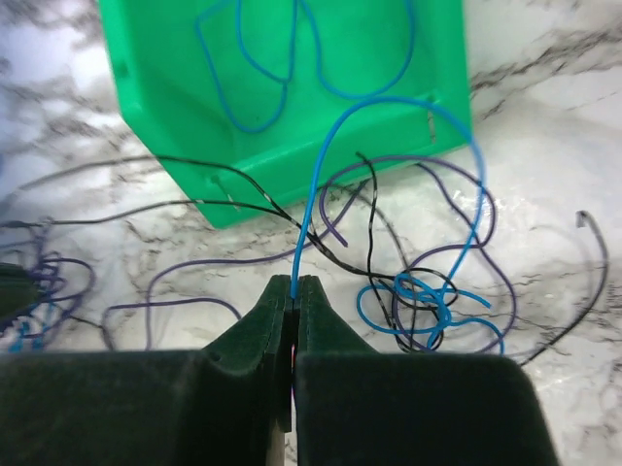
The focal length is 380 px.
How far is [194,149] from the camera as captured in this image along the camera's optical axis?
159 millimetres

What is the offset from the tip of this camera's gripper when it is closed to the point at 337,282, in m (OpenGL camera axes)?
(0.018, -0.004, -0.046)

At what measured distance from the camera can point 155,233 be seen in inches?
8.64

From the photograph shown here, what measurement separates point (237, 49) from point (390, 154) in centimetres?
11.4

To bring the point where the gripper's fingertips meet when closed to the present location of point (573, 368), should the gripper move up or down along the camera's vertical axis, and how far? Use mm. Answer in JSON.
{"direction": "down", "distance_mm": 40}

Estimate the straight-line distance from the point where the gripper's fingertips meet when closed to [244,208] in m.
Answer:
0.046

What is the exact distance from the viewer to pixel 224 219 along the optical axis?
175mm

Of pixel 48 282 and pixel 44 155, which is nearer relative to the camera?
pixel 48 282

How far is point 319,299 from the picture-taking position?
0.372 ft

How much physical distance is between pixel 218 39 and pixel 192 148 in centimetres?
9.2

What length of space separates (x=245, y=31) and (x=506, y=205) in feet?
0.544

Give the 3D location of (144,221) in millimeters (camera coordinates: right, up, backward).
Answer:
(-99, 8, -222)

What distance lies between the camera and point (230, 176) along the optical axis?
0.529 ft

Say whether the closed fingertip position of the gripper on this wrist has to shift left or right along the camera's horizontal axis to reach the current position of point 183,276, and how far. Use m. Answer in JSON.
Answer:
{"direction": "left", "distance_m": 0.067}

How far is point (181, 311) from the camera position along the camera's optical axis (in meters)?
0.213

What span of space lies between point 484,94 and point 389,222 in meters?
0.077

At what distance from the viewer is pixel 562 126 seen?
17.6 centimetres

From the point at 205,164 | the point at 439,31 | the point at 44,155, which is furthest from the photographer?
the point at 44,155

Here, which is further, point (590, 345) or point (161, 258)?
point (161, 258)

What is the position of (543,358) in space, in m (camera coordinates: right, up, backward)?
(0.105, -0.057, -0.172)

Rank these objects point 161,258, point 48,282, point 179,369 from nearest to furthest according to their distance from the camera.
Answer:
1. point 179,369
2. point 48,282
3. point 161,258

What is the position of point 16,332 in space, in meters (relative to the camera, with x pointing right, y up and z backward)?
(-0.181, -0.059, -0.230)

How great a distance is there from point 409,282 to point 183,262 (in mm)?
124

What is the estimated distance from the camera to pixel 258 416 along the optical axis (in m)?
0.053

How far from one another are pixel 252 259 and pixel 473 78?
14.5 cm

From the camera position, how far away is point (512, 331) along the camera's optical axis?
176mm
